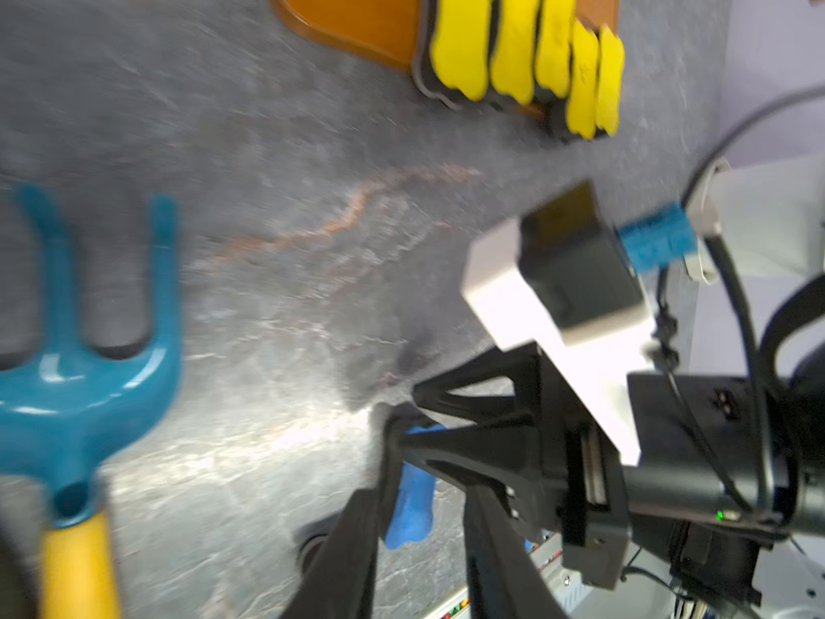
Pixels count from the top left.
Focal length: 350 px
the yellow erasers located at (457, 48) lateral side relative to the gripper: right
the yellow erasers located at (457, 48) depth value (cm): 18
the yellow erasers located at (457, 48) vertical offset from gripper line, end-effector frame (cm): up: 12
